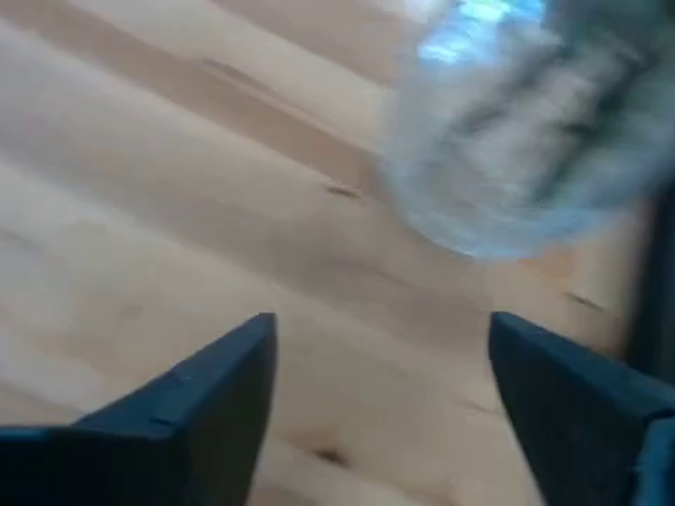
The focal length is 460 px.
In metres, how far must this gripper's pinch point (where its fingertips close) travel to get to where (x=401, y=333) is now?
0.055

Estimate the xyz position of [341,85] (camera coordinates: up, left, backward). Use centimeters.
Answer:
(6.6, -0.1, -18.0)

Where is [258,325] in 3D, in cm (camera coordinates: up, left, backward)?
(-1.5, 1.7, -9.7)

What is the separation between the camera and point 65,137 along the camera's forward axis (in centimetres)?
15.7

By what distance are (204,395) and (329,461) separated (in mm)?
96

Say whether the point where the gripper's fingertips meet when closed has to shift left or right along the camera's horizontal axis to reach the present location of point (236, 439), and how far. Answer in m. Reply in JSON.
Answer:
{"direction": "left", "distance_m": 0.030}

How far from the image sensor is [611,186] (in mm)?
190

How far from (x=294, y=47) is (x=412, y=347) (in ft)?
0.409

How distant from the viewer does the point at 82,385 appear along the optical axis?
14.1 centimetres

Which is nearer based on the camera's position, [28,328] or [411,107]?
[28,328]

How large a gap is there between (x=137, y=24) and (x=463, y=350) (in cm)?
17.1

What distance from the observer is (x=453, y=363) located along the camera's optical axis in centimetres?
16.3

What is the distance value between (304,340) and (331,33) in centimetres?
12.3

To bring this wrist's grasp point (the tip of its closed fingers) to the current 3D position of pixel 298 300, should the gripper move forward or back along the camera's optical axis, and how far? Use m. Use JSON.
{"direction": "forward", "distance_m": 0.050}

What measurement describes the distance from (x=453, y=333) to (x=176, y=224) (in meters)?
0.105

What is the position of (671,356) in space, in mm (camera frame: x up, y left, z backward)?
(-38, -122, -163)

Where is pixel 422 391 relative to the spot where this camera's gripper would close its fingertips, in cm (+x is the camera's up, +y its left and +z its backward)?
(-3.0, -1.7, -5.0)

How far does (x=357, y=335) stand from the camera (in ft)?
0.522

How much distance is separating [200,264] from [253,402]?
0.255 ft

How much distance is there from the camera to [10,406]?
13.6cm

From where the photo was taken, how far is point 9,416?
13.6 centimetres

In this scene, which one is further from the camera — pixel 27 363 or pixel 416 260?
pixel 416 260

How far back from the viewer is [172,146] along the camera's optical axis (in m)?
0.163

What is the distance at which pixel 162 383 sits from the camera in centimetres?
7.0

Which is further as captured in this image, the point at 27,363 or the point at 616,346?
the point at 616,346
